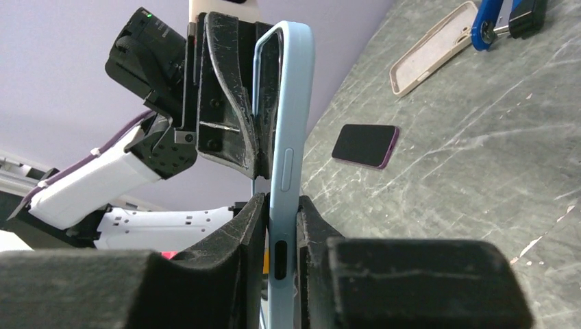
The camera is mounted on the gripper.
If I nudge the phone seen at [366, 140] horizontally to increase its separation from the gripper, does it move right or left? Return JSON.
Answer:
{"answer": "right"}
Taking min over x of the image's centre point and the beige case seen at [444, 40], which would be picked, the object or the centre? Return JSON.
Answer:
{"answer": "the centre"}
